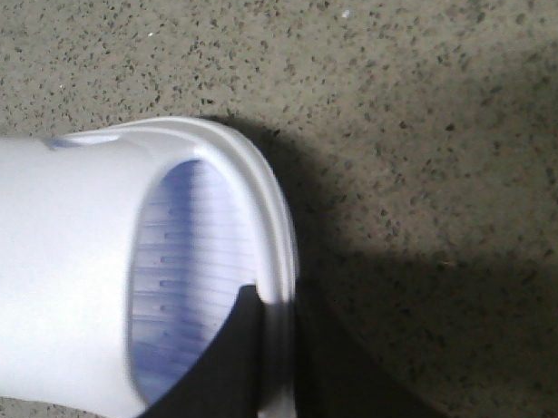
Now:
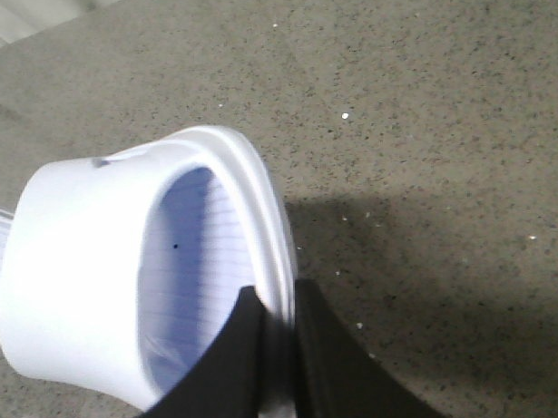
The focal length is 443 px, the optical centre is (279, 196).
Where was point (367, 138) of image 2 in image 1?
out of view
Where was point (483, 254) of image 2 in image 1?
[412, 42]
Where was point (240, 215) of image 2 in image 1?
moved
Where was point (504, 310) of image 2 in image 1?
[441, 132]
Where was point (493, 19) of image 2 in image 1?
out of view
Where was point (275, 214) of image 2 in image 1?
moved
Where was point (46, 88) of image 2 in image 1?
out of view
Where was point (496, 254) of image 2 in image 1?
[434, 38]
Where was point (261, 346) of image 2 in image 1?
on the gripper
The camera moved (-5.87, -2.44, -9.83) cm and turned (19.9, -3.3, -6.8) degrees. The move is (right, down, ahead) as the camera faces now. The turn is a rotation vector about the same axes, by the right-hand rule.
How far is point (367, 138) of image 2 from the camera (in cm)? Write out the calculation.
Match in image 1: out of view, so can't triangulate
Depth ≈ 32.2 cm
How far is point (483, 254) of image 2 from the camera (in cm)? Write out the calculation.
Match in image 1: (412, 42)
Lens distortion: small
With the camera's turn undone = (412, 42) rotated by (-19.9, 3.3, 6.8) degrees = (441, 218)
Parallax in x = 441 - 483 = -42 px
Pixels from centre = 441 - 279 = 162 px
Depth = (focal length × move right - pixels from centre × move ahead) / parallax = (443 × (-5.87) - 162 × (-9.83)) / (-42) = (-2600.41 - (-1592.46)) / (-42) = -1007.95 / (-42) = 24.0 cm
